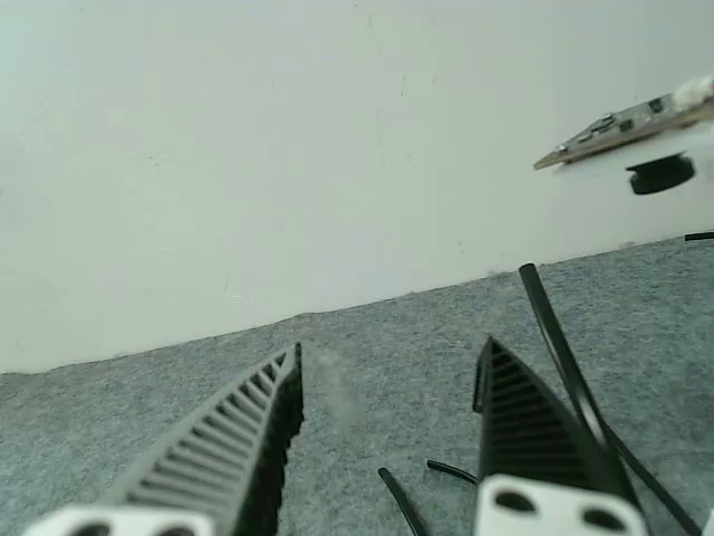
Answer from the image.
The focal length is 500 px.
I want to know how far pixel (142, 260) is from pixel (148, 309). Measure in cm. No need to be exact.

5

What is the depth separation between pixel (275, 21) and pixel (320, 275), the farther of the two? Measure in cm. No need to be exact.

8

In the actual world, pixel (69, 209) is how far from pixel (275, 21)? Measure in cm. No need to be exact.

25

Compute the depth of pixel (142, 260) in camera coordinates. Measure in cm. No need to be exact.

48

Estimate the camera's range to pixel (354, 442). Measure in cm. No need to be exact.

32

